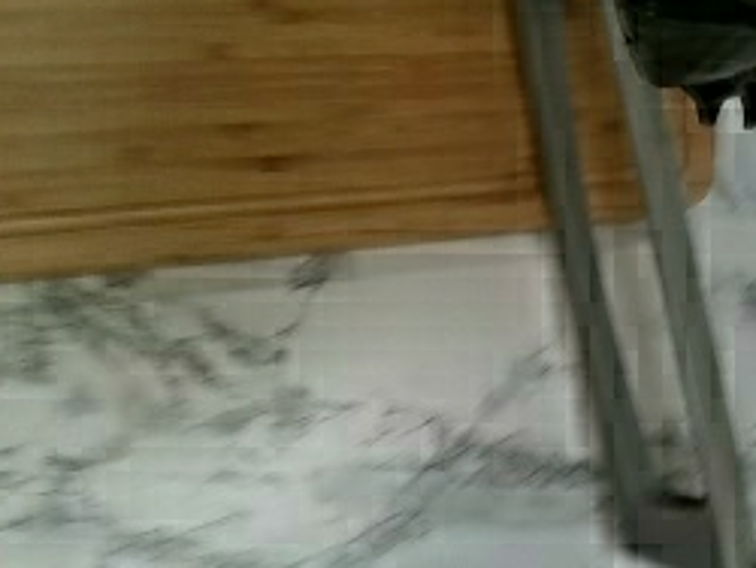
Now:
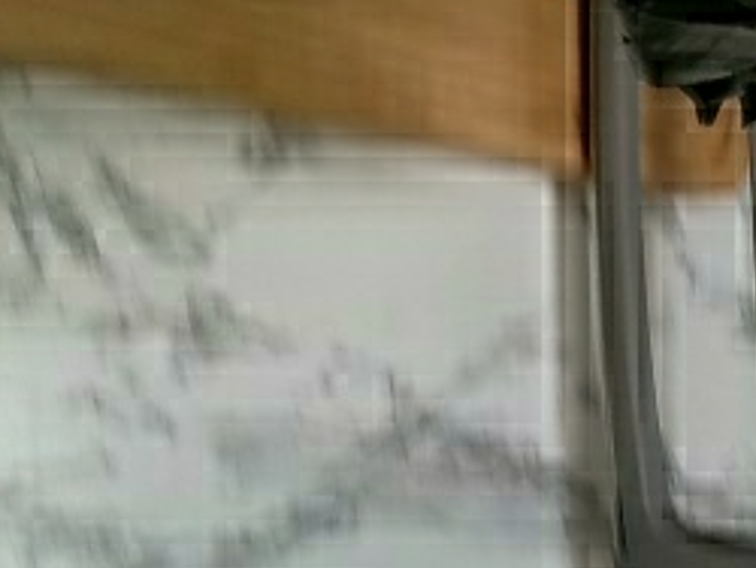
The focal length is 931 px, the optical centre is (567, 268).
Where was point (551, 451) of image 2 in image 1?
[576, 451]
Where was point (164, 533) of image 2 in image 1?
[292, 553]
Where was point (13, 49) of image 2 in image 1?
[131, 269]
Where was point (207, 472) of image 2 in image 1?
[313, 509]
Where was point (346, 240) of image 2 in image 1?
[381, 329]
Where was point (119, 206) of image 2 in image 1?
[221, 346]
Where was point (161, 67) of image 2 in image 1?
[222, 254]
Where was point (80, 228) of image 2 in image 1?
[201, 363]
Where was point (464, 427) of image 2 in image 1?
[499, 445]
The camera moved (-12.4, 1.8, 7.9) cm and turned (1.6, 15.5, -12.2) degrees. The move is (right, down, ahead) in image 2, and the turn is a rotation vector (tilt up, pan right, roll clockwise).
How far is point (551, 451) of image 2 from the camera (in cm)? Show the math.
Same point in image 1: (576, 451)
Lens distortion: small
Corrected for the turn = (576, 451) rotated by (-1.6, -15.5, 12.2) degrees = (275, 456)
Disparity in x = 275 - 551 = -276 px
Pixels from centre = 275 - 567 = -292 px
Depth = (focal length × move right - pixels from centre × move ahead) / disparity = (931 × (-12.4) - (-292) × 7.9) / (-276) = (-11544.4 - (-2306.8)) / (-276) = -9237.6 / (-276) = 33.5 cm
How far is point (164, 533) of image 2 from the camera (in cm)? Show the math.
Same point in image 1: (292, 553)
Lens distortion: small
Corrected for the turn = (292, 553) rotated by (-1.6, -15.5, 12.2) degrees = (-86, 520)
Disparity in x = -86 - 164 = -250 px
Pixels from centre = -86 - 567 = -653 px
Depth = (focal length × move right - pixels from centre × move ahead) / disparity = (931 × (-12.4) - (-653) × 7.9) / (-250) = (-11544.4 - (-5158.7)) / (-250) = -6385.7 / (-250) = 25.5 cm
